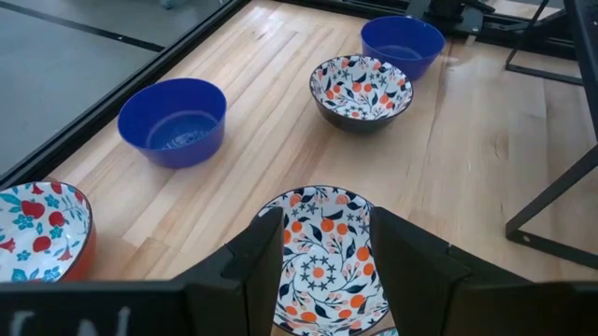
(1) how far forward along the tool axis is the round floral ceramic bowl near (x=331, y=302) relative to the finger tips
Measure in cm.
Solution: Around 9.8 cm.
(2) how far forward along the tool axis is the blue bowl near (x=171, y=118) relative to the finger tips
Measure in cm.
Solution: Around 29.2 cm.
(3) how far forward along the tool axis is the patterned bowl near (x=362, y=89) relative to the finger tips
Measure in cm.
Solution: Around 31.4 cm.
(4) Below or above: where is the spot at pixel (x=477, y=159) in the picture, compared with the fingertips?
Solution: Above.
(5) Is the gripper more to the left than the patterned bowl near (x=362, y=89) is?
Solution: Yes.
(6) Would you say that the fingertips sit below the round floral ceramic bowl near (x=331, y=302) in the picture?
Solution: No.
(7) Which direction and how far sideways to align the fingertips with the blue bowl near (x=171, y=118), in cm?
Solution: Left by 17.9 cm.
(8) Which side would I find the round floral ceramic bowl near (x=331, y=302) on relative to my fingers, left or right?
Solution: Right.
